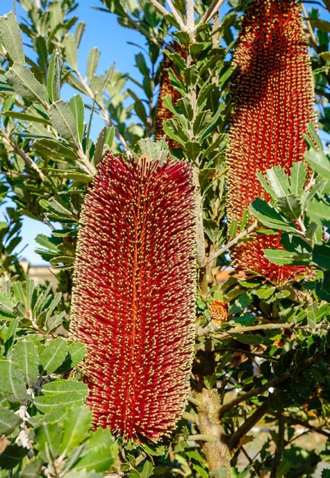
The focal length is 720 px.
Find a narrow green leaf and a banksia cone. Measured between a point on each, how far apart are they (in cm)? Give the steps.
Narrow green leaf: at (54, 76), depth ≈ 56.2 cm
Banksia cone: at (137, 295), depth ≈ 57.2 cm
Gap across the image ≈ 18.4 cm
Depth gap = 57.2 − 56.2 = 1.0 cm
Total distance = √(gap across the image² + depth gap²) = √(18.4² + 1.0²) = 18.4 cm
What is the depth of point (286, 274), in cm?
65.5
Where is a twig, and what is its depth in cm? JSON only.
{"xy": [273, 382], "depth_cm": 64.7}
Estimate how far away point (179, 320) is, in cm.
57.0
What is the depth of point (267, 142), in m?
0.66
